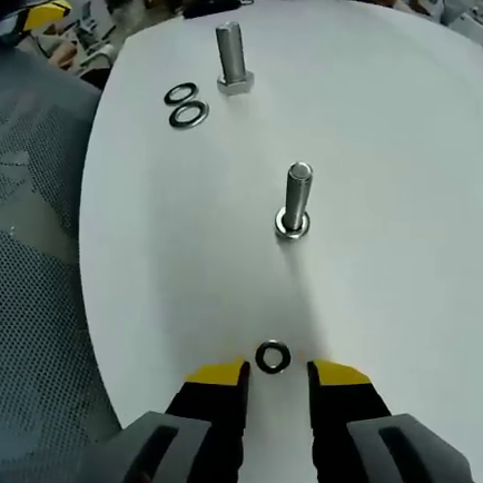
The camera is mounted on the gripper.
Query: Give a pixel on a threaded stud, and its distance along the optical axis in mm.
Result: (295, 200), 101 mm
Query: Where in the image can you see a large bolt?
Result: (232, 59)
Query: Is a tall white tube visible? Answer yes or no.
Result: No.
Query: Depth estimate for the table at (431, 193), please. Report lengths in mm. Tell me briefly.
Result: Depth: 149 mm.
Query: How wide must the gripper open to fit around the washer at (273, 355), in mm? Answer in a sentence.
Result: That'd be about 20 mm.
